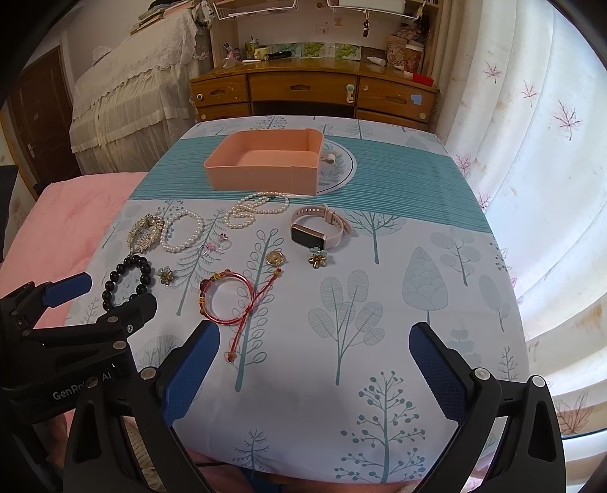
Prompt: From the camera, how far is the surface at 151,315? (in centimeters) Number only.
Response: 12.9

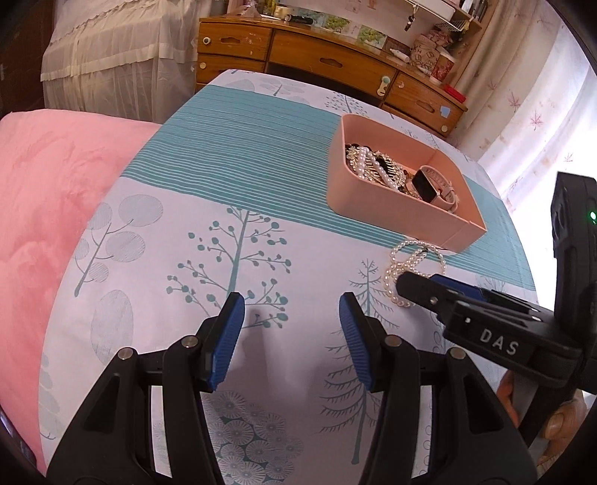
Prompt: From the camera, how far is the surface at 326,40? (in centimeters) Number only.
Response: 61.1

